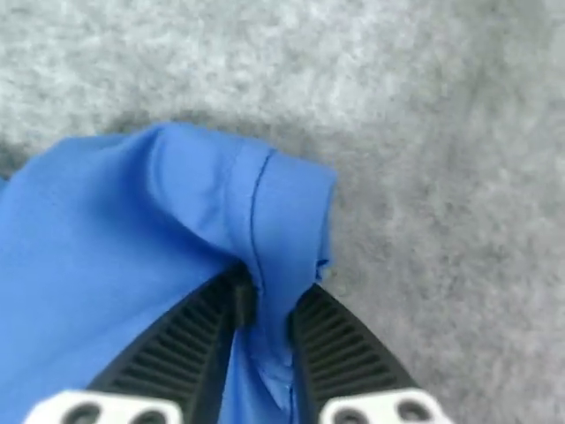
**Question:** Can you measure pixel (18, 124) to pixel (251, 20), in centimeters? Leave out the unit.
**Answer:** 6.8

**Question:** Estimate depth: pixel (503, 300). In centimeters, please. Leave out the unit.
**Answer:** 12.9

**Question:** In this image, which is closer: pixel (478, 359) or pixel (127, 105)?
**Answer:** pixel (127, 105)

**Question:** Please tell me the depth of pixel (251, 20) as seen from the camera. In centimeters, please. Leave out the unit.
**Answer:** 10.8

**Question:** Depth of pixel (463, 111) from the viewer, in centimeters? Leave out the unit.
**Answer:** 11.7

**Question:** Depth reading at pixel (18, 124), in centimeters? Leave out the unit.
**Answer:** 10.7

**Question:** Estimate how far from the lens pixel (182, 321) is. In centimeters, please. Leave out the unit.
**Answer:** 9.8

